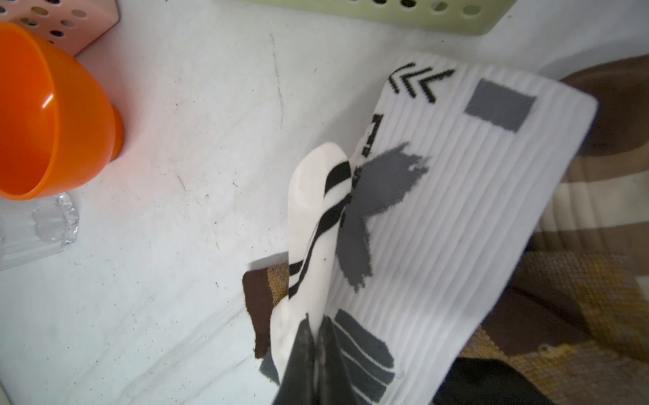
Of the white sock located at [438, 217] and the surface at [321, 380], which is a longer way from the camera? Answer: The white sock located at [438, 217].
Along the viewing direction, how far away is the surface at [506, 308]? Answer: 9.8 cm.
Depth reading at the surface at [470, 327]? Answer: 10.0 cm.
